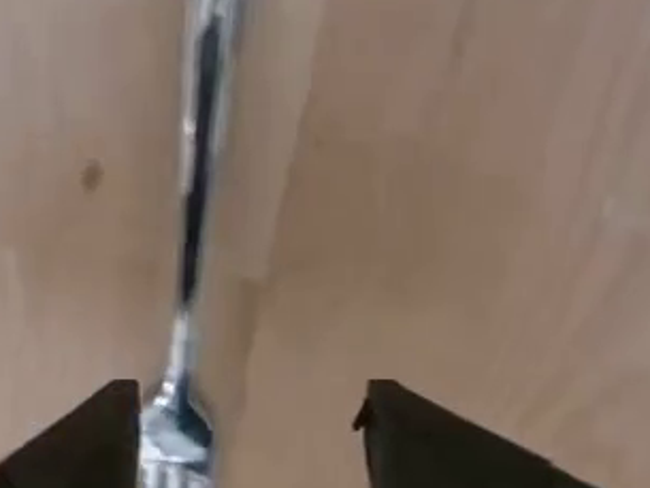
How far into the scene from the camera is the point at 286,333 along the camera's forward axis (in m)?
0.144

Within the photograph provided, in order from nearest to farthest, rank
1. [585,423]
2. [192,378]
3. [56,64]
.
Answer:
1. [56,64]
2. [192,378]
3. [585,423]

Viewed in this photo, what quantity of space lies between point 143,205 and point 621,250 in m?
0.098

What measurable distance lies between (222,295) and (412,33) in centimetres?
6.1

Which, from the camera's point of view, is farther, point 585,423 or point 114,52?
point 585,423

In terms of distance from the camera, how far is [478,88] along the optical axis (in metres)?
0.140

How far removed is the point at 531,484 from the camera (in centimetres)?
7.2

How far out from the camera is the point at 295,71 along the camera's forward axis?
132 mm

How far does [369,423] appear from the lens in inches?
4.27

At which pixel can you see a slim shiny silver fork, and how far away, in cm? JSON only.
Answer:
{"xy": [188, 307], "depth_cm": 13.9}

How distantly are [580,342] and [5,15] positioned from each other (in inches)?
5.26

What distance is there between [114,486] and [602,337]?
121 millimetres

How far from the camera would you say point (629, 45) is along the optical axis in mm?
144

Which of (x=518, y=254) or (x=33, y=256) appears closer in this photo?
(x=33, y=256)

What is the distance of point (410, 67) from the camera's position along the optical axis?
5.36 inches

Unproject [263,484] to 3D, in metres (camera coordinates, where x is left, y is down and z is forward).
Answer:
(0.014, 0.054, 0.152)

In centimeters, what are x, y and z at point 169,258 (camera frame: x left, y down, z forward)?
(3.1, 0.3, 13.6)

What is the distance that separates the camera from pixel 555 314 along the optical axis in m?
0.155
